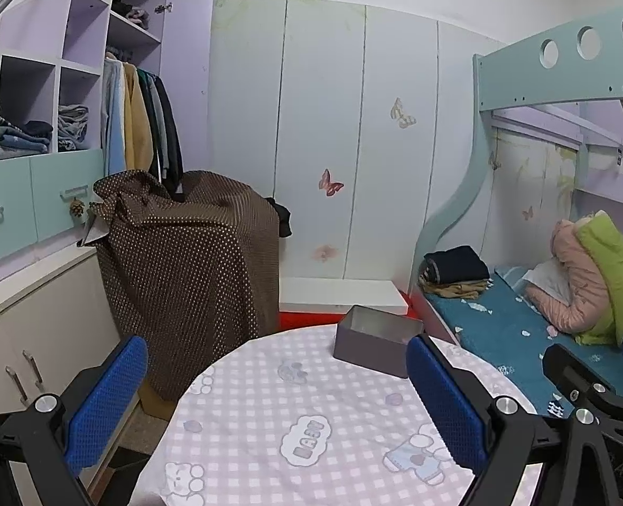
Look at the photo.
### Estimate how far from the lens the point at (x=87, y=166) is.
approx. 2.7 ft

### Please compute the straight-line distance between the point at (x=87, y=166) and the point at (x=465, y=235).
approx. 5.9 ft

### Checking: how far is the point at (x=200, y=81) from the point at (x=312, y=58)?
approx. 1.8 ft

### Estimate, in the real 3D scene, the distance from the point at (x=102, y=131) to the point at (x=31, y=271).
approx. 1.9 ft

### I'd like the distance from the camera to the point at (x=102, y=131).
approx. 3.0 ft

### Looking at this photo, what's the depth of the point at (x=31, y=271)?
approx. 2.0 ft

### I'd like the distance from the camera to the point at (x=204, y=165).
approx. 4.8 ft

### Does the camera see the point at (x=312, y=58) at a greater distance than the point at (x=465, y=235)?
nope

